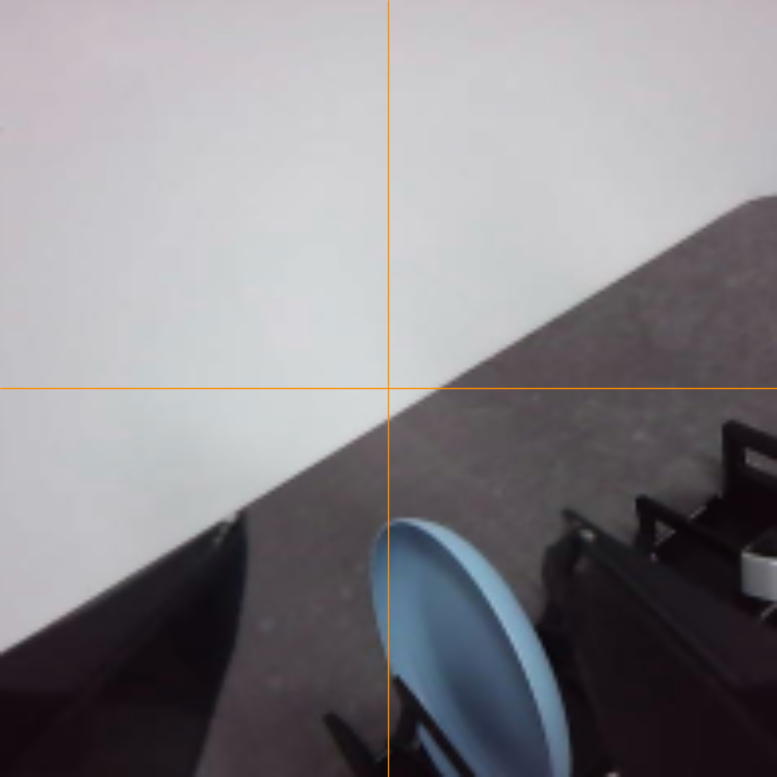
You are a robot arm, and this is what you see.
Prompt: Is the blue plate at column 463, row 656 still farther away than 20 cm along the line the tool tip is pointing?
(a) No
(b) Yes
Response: (b)

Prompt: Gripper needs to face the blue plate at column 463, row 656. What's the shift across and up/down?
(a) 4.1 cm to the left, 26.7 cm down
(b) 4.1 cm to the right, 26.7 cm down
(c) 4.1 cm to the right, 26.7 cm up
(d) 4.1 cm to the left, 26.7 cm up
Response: (b)

